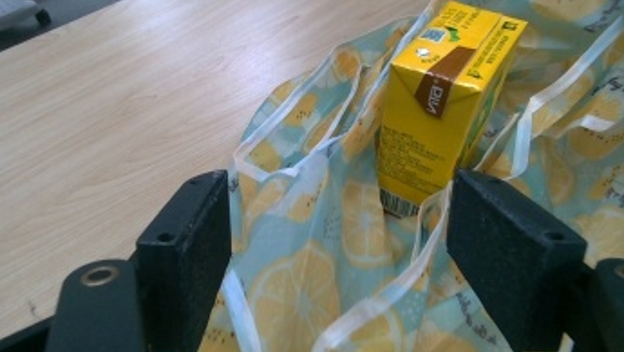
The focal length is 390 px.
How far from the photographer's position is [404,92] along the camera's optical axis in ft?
0.580

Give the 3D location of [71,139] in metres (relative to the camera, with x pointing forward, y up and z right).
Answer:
(0.304, 0.029, -0.191)

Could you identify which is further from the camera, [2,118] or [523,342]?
[2,118]

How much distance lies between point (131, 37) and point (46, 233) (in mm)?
232

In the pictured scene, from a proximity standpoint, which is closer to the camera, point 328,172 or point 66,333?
point 66,333

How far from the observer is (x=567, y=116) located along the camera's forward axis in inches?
8.82

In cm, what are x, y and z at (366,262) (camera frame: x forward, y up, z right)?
(19.4, -4.3, 2.7)

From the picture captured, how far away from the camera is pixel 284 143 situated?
0.824 feet

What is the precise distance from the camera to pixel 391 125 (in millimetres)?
194

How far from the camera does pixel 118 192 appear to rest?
26.8 cm

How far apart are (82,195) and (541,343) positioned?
0.923 feet

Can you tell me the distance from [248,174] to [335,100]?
77 mm

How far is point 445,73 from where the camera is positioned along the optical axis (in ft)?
0.535

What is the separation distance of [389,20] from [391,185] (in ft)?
0.770

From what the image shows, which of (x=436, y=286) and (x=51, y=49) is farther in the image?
(x=51, y=49)

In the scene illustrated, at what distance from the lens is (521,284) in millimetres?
75

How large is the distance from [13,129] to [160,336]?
13.13 inches

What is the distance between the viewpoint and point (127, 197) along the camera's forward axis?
26.5 cm

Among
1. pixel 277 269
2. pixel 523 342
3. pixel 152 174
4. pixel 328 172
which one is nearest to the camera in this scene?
pixel 523 342

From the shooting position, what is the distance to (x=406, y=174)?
8.32 inches

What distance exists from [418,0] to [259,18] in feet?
0.550

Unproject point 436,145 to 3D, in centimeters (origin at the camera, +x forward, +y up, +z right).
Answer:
(18.6, 1.4, 5.8)

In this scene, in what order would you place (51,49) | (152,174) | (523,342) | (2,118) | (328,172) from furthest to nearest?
(51,49)
(2,118)
(152,174)
(328,172)
(523,342)
